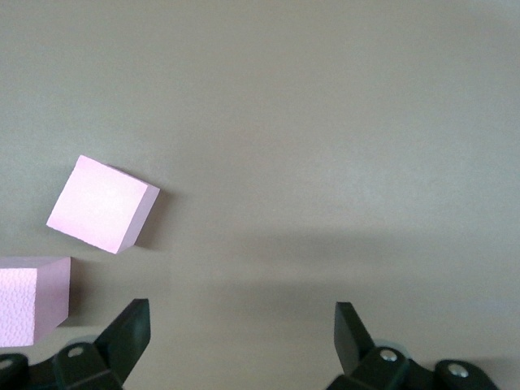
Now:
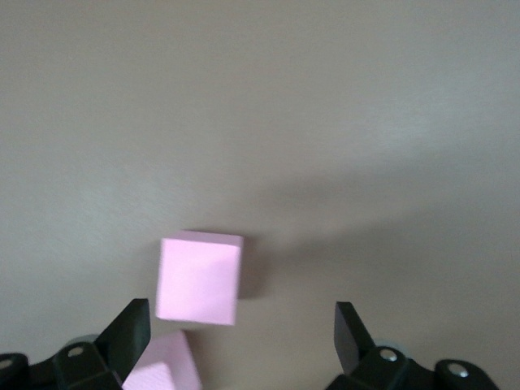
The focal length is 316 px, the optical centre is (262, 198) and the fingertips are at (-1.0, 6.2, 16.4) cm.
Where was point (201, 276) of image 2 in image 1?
[103, 199]
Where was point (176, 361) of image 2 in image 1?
[50, 272]
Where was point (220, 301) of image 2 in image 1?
[113, 229]
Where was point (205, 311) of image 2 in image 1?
[95, 233]
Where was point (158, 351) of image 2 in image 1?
[35, 260]
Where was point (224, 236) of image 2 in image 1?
[142, 180]
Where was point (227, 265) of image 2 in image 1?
[132, 200]
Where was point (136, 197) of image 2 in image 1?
[71, 119]
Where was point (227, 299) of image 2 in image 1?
[121, 230]
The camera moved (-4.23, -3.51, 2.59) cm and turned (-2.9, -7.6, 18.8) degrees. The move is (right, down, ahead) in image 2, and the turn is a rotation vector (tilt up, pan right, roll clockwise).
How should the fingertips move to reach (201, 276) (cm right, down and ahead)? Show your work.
Same point in image 1: (103, 199)
Lens distortion: small
With the camera's turn undone = (103, 199) rotated by (2.9, 7.6, -18.8) degrees = (158, 225)
Parallax in y = 225 - 276 = -51 px
Pixels from centre = 225 - 198 = 27 px
Depth = (focal length × move down - pixels from centre × move ahead) / parallax = (316 × (-3.51) - 27 × 2.59) / (-51) = (-1109.16 - 69.93) / (-51) = -1179.09 / (-51) = 23.1 cm
Right of the camera = (x - centre x) × depth / focal length = (201 - 262) × 23.1 / 316 = -4.5 cm
Down from the camera = (y - centre y) × depth / focal length = (276 - 198) × 23.1 / 316 = 5.7 cm
From the fingertips = (right, down, depth) - fingertips = (-4.5, 5.7, 23.1) - (-1.0, 6.2, 16.4) = (-3.5, -0.5, 6.7) cm
Is that point where the fingertips would close? no
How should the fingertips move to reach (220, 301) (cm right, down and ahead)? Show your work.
Same point in image 1: (113, 229)
Lens distortion: small
With the camera's turn undone = (113, 229) rotated by (2.9, 7.6, -18.8) degrees = (176, 249)
Parallax in y = 249 - 301 = -52 px
Pixels from centre = 249 - 198 = 51 px
Depth = (focal length × move down - pixels from centre × move ahead) / parallax = (316 × (-3.51) - 51 × 2.59) / (-52) = (-1109.16 - 132.09) / (-52) = -1241.25 / (-52) = 23.9 cm
Right of the camera = (x - centre x) × depth / focal length = (220 - 262) × 23.9 / 316 = -3.2 cm
Down from the camera = (y - centre y) × depth / focal length = (301 - 198) × 23.9 / 316 = 7.8 cm
From the fingertips = (right, down, depth) - fingertips = (-3.2, 7.8, 23.9) - (-1.0, 6.2, 16.4) = (-2.2, 1.6, 7.5) cm
Is that point where the fingertips would close? no
